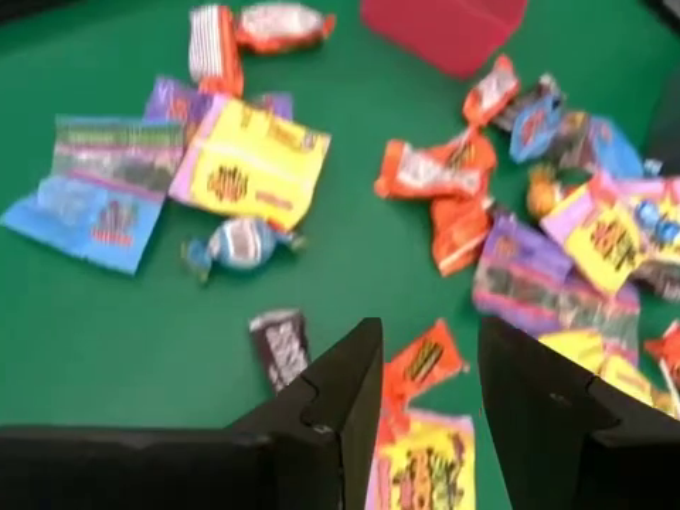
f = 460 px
<question>Check which of the yellow wrappers near (251, 169) and the spot at pixel (183, 376) is farther from the camera.
[A] the spot at pixel (183, 376)
[B] the yellow wrappers near (251, 169)</question>
<answer>B</answer>
<question>In terms of depth, which comes first from the camera: the spot at pixel (537, 91) or the spot at pixel (397, 276)?
[A] the spot at pixel (397, 276)
[B] the spot at pixel (537, 91)</question>
<answer>A</answer>
<question>Where along the depth axis is the spot at pixel (169, 44), counting from the camera?
[A] 51.1cm
[B] 33.1cm
[C] 121.5cm
[D] 78.8cm</question>
<answer>B</answer>
<question>What depth would a depth sensor at the camera report for the spot at pixel (357, 479)?
[A] 7.5cm
[B] 4.8cm</question>
<answer>A</answer>
<question>I'd like to know which is nearer the camera: the spot at pixel (2, 75) or the spot at pixel (23, 405).
[A] the spot at pixel (23, 405)
[B] the spot at pixel (2, 75)</question>
<answer>A</answer>
<question>Let me check the distance from the yellow wrappers near (251, 169) to the spot at pixel (2, 75).
[A] 16.0cm
[B] 32.2cm
[C] 64.9cm</question>
<answer>A</answer>
<question>If you stretched a string from the spot at pixel (23, 405) straight to the spot at pixel (357, 479), how long would it be?
[A] 10.7cm
[B] 21.8cm</question>
<answer>B</answer>
